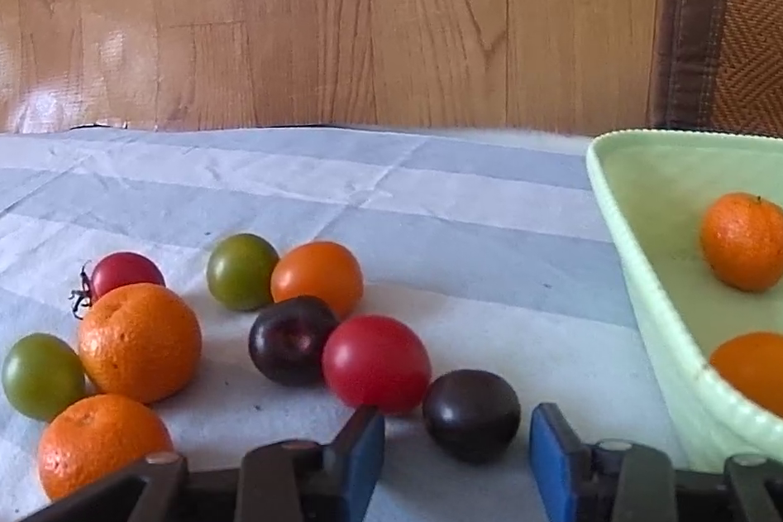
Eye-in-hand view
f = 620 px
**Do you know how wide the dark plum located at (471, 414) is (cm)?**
around 2.6 centimeters

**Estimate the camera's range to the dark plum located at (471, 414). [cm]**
around 15.5 centimeters

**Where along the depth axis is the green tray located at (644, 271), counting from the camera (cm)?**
around 14.2 centimeters

